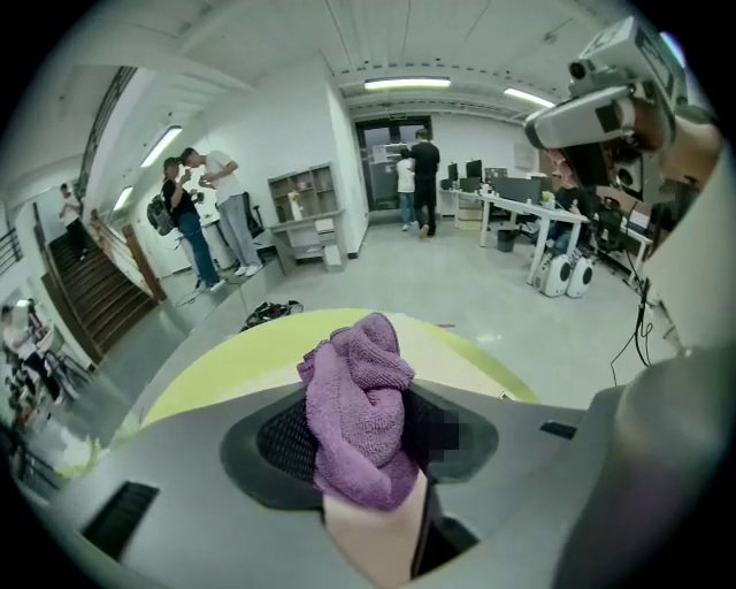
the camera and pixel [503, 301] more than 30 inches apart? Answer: yes
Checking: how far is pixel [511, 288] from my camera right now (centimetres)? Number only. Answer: 141.8
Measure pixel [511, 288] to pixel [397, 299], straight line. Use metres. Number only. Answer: 1.174
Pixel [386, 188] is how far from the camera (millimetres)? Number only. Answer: 4070
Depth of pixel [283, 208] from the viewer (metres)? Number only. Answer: 1.972
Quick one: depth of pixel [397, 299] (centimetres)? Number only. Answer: 155.2
